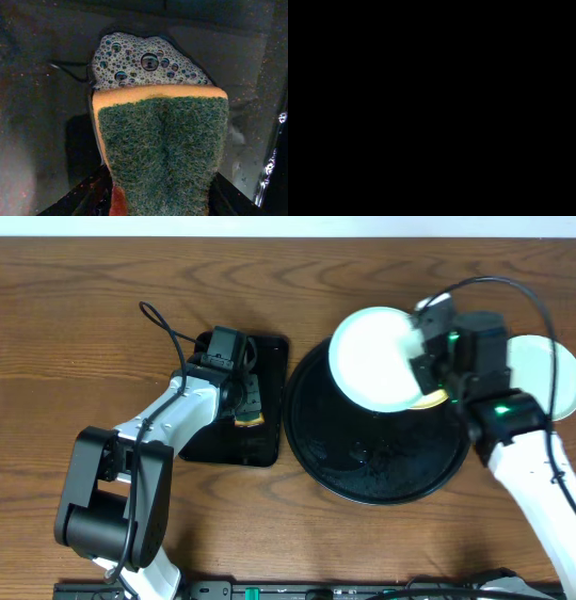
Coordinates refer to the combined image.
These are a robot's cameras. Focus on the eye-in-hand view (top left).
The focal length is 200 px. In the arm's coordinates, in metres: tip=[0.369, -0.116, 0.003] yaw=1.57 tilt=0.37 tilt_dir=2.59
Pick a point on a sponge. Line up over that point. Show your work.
Sponge: at (163, 149)
Spot straight below the gripper: (153, 176)
Gap right in the picture ~ 0.001 m
Gap up in the picture ~ 0.019 m
Picture right, in the arm's axes = (cos(yaw), sin(yaw)) = (cos(1.57), sin(1.57)) = (0.001, 1.000)
Picture up, in the arm's axes = (-sin(yaw), cos(yaw)) = (-1.000, 0.001)
Move = gap right * picture right + gap up * picture up = 0.001 * (0.001, 1.000) + 0.019 * (-1.000, 0.001) = (-0.019, 0.001) m
Goal = tip + move = (0.369, -0.116) + (-0.019, 0.001) = (0.350, -0.115) m
Distance to move = sqrt((-0.019)**2 + 0.001**2) = 0.019 m
Already lined up (within 0.02 m)? 0.019 < 0.02, so yes
